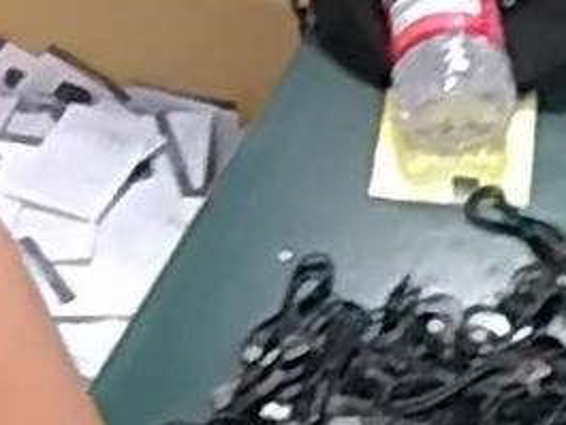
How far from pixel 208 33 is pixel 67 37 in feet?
0.380

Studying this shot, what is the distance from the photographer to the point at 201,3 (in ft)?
3.140

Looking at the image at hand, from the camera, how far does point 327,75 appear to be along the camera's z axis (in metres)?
0.821

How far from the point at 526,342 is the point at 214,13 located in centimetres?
42.5

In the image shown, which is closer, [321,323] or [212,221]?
[321,323]

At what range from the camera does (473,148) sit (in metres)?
0.760

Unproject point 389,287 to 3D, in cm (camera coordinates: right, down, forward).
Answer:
(5.4, 3.8, 69.5)

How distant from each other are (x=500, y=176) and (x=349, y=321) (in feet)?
0.485

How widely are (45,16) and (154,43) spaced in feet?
0.279

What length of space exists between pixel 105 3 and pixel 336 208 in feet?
1.060

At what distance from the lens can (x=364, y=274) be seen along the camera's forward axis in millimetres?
704

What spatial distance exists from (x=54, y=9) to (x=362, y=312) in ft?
1.439

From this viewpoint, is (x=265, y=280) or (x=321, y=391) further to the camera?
(x=265, y=280)

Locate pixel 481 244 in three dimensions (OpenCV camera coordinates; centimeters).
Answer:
(10.4, 1.7, 71.7)

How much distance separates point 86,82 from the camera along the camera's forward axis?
104.2 cm

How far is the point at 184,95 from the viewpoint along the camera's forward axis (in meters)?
1.027

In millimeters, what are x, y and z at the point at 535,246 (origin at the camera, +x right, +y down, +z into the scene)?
(130, 18, 706)

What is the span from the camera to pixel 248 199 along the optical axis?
763 millimetres

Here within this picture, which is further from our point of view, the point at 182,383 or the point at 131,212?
the point at 131,212

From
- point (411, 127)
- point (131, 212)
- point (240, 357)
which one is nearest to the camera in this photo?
point (240, 357)

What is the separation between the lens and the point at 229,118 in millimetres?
1029

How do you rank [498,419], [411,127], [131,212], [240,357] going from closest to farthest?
[498,419], [240,357], [411,127], [131,212]

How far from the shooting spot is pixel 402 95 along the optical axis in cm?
76.2
